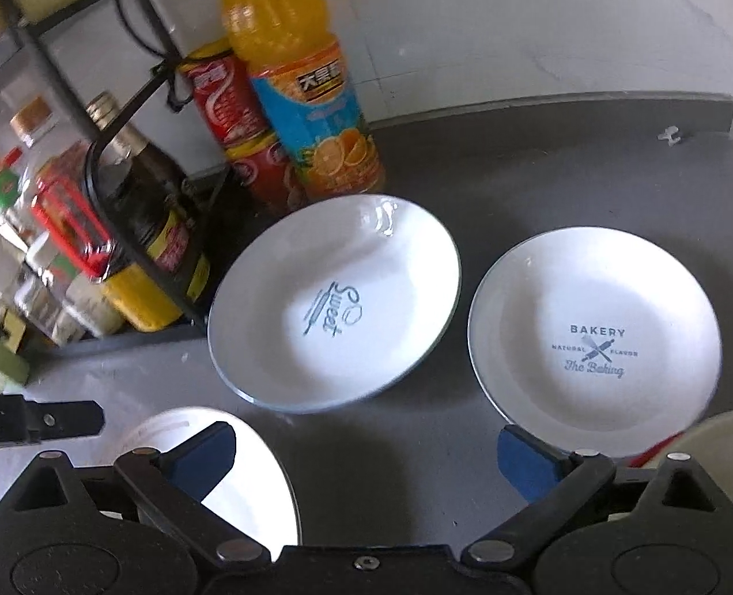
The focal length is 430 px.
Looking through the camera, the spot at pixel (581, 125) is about forty centimetres away.
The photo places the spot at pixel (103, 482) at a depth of seven centimetres.
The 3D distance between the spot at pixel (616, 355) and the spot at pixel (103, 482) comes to thirty centimetres.
